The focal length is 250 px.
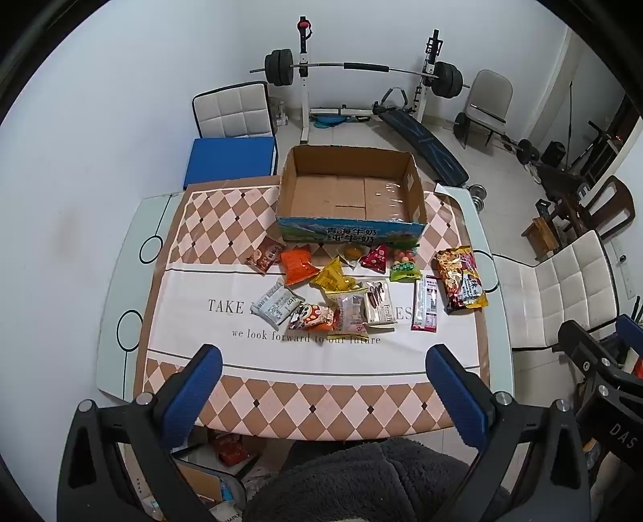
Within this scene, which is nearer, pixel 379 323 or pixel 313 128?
pixel 379 323

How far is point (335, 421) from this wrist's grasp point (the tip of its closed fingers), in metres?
0.33

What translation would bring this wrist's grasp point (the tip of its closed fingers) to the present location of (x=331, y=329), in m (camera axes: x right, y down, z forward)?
(0.013, 0.066, 0.300)

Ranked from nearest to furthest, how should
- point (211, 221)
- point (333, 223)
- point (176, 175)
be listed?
1. point (333, 223)
2. point (211, 221)
3. point (176, 175)

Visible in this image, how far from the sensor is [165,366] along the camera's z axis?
1.322ft

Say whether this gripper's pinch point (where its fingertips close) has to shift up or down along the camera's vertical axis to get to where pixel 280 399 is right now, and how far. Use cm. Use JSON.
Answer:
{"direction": "down", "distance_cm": 18.5}

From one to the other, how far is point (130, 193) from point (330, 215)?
68.4 cm

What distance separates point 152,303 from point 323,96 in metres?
2.07

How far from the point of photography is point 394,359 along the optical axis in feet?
1.35

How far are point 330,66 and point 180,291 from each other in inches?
68.24

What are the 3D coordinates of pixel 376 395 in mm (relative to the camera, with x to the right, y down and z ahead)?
(91, 215, 387)

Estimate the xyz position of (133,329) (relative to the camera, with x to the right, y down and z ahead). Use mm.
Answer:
(-453, 136, 448)

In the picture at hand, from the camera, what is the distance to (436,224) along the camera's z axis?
1.778 feet

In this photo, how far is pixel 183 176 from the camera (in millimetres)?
944

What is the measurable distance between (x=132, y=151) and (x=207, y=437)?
1.20 meters

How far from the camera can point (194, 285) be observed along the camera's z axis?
1.562 ft

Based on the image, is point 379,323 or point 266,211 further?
point 266,211

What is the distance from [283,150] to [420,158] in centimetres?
108.0

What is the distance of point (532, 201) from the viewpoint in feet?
5.11

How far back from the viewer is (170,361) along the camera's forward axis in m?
0.41

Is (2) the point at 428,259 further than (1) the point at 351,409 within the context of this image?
Yes

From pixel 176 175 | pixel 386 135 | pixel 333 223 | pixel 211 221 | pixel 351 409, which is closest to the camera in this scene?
pixel 351 409

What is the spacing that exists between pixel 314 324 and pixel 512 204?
1987mm

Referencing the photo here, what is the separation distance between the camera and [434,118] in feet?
6.18

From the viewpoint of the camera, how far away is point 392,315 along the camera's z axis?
0.45m

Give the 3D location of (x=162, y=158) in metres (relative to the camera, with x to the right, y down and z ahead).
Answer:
(-0.649, -0.454, 0.760)

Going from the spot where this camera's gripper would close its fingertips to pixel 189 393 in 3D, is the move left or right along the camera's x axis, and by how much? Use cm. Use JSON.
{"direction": "left", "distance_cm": 5.1}
